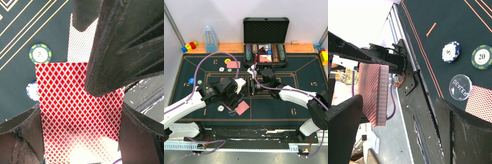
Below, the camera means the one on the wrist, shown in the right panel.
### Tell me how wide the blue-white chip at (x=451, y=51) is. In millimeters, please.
39mm

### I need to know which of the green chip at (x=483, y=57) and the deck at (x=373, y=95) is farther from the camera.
the green chip

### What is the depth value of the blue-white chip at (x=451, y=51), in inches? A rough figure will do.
12in

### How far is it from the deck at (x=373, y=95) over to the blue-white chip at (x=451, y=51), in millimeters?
209mm

